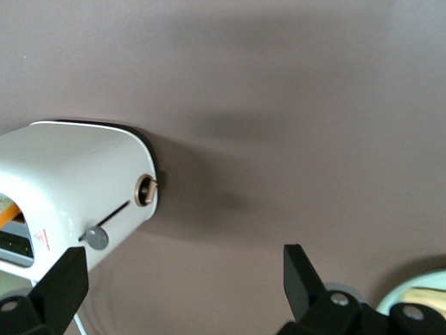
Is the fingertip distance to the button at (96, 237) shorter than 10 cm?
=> Nope.
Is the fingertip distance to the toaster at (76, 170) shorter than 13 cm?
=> Nope.
